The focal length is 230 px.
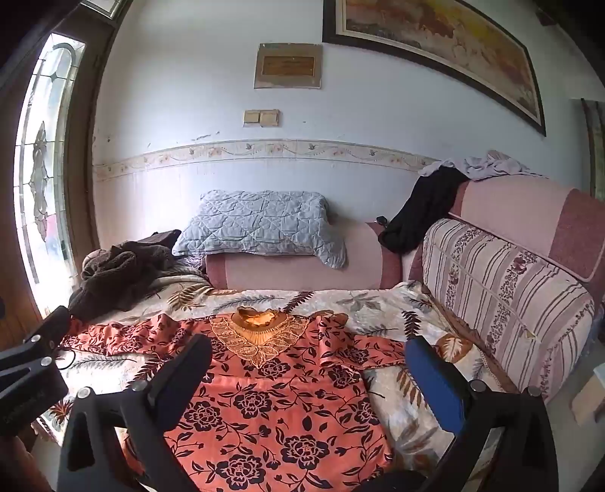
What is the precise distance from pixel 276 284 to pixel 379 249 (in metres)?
0.45

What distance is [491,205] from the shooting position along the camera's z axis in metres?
0.56

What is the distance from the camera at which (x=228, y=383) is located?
1.435ft

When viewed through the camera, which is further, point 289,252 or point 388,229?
point 388,229

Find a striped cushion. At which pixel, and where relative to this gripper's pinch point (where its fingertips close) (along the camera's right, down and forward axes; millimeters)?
(503,295), offset (520, 40, 320)

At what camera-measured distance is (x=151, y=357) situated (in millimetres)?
468

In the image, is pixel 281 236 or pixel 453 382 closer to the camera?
pixel 453 382

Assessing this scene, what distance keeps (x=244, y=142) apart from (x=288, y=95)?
1.079 feet

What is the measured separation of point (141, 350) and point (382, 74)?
1538 mm

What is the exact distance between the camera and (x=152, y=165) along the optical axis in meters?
0.97

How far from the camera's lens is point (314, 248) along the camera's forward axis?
2.775 ft

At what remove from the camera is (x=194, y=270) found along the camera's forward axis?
89.5 cm

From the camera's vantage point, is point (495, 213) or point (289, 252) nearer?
point (495, 213)

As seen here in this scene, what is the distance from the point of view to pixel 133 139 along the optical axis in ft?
2.94

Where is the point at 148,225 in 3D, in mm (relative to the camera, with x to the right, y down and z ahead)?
(-910, -239, 1098)

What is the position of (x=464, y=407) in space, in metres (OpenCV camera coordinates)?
(0.056, 0.050, 0.057)

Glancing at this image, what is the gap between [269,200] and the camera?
95.6 centimetres
